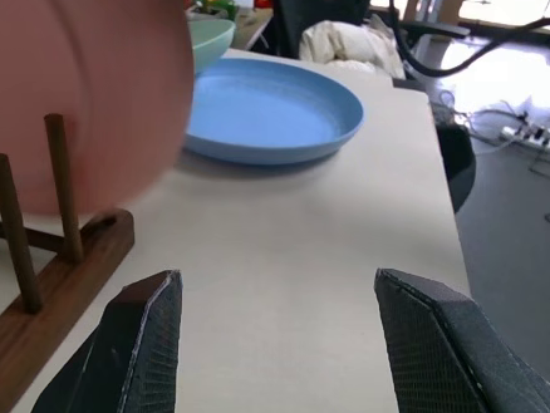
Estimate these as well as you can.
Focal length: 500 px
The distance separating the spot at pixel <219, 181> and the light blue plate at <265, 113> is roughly five inches.
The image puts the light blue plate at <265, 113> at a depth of nineteen inches.
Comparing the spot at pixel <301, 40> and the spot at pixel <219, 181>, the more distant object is the spot at pixel <301, 40>.
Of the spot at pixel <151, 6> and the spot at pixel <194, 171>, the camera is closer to the spot at pixel <151, 6>.
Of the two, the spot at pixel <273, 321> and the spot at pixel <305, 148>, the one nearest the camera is the spot at pixel <273, 321>.
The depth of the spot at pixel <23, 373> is eight inches.
